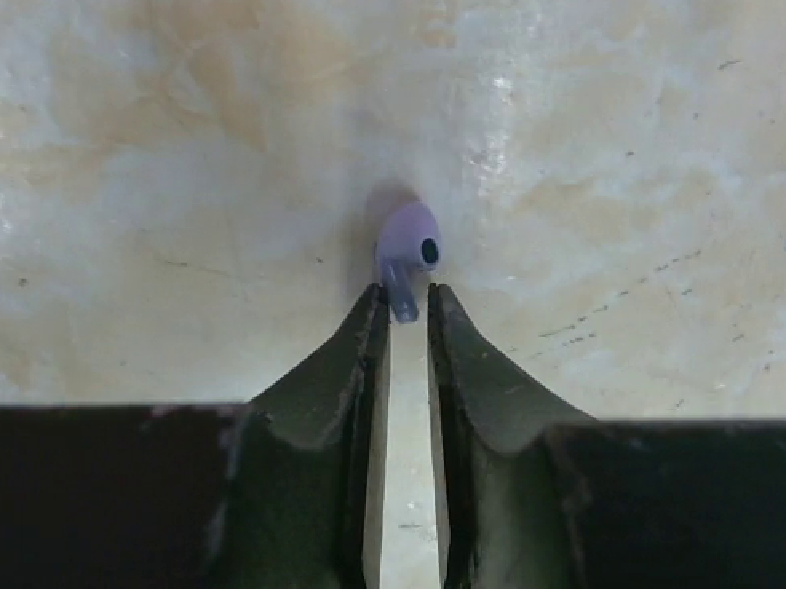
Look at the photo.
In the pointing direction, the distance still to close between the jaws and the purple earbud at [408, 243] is 0.3 in.
